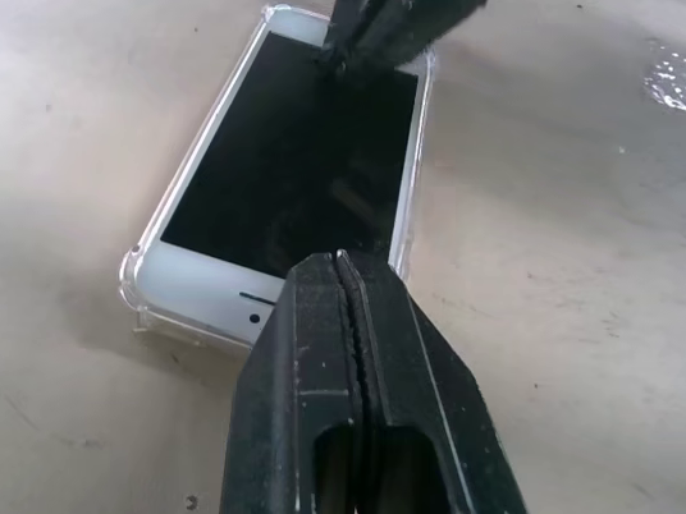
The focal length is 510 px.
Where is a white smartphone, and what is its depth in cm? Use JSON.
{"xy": [279, 132], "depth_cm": 12.9}
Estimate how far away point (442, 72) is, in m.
0.16
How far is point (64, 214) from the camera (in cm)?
11.7
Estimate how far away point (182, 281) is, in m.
0.10
